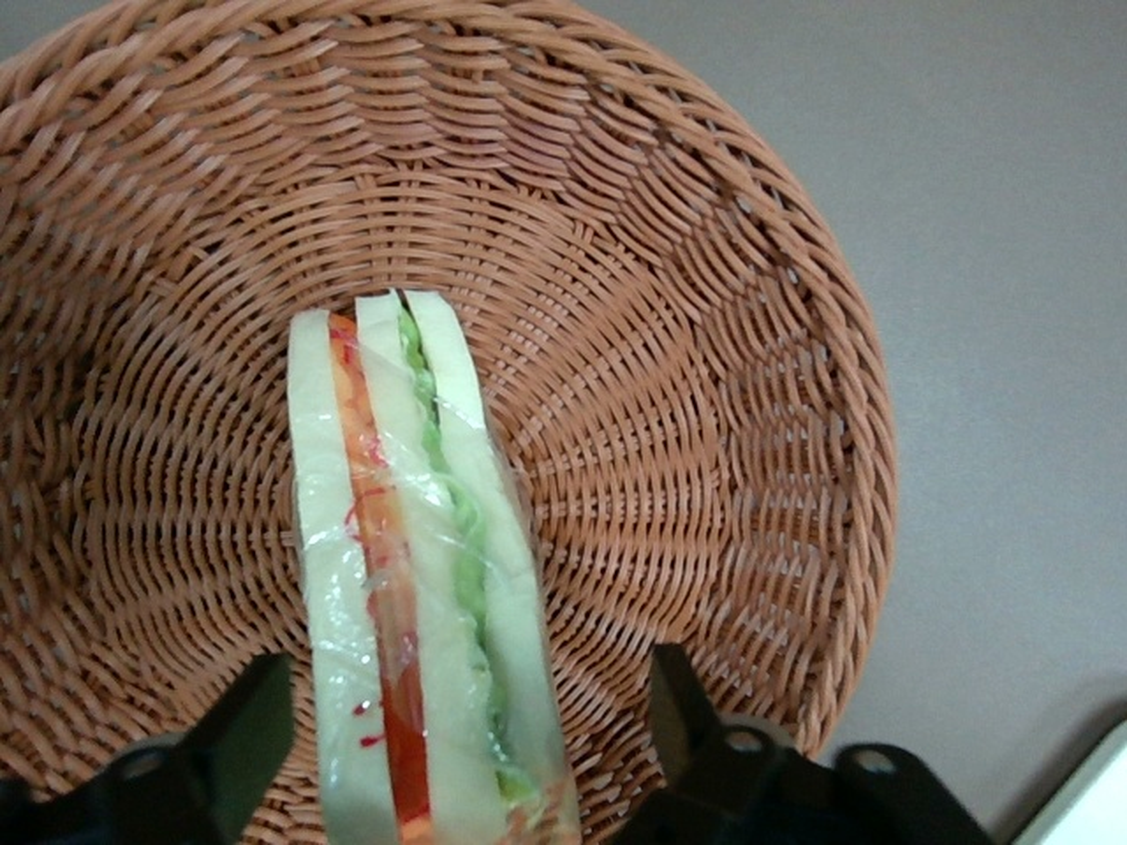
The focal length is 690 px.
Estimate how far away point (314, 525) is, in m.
0.152
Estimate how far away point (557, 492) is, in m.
0.233
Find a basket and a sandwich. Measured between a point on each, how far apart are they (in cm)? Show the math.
Basket: pixel (705, 389), depth ≈ 23.4 cm
Sandwich: pixel (425, 601), depth ≈ 14.1 cm
Difference across the image ≈ 9.1 cm
Depth difference = 23.4 - 14.1 = 9.3 cm
Distance = sqrt(difference across the image^2 + depth difference^2) = sqrt(9.1^2 + 9.3^2) = 13.0 cm
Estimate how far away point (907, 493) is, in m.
0.260
